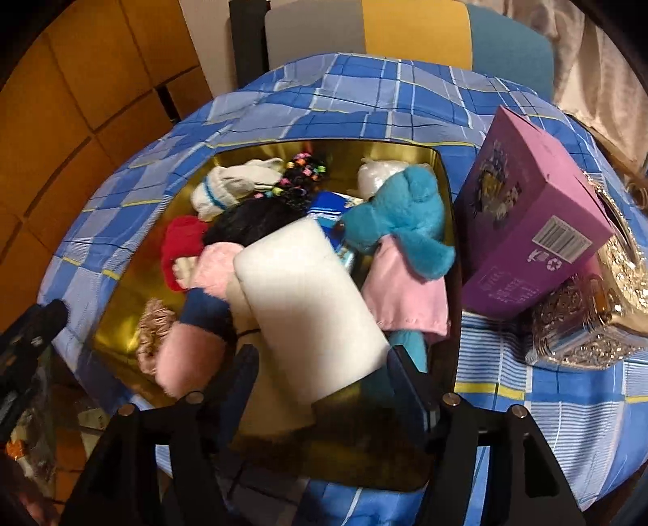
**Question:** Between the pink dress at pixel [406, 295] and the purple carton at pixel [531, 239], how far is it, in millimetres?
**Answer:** 74 millimetres

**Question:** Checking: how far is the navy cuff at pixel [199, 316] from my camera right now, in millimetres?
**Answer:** 163 millimetres

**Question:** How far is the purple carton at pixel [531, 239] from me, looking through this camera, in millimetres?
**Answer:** 89 millimetres

